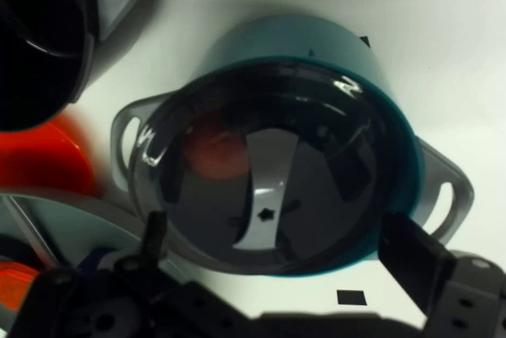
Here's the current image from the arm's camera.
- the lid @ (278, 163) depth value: 15 cm.
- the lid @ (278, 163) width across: 11 cm.
